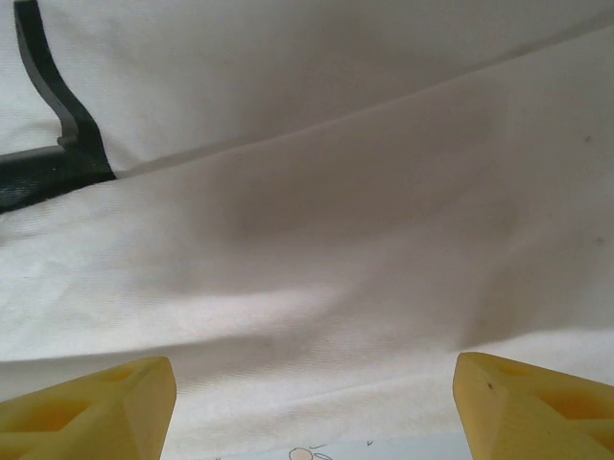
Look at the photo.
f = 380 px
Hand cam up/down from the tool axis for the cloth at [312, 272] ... up
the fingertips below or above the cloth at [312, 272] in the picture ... below
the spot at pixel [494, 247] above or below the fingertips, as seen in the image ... above
